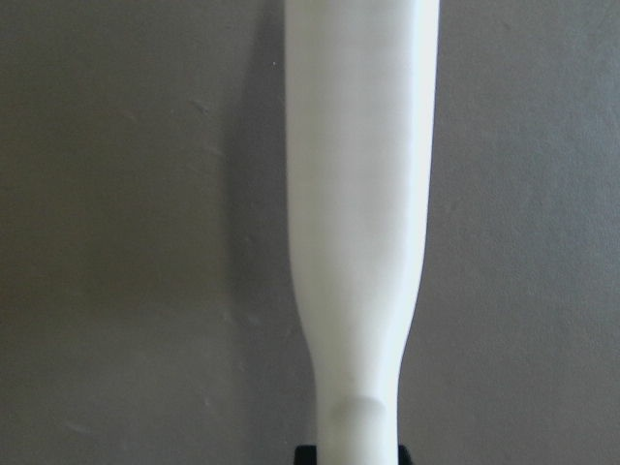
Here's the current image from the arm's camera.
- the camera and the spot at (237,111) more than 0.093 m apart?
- Yes
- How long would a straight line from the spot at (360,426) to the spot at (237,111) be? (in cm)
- Approx. 13.6 cm
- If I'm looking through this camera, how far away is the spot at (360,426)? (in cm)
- Approx. 13.9 cm
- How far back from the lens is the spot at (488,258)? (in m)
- Approx. 0.202 m
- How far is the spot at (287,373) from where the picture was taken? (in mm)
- Approx. 206 mm
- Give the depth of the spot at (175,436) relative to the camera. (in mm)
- Approx. 208 mm
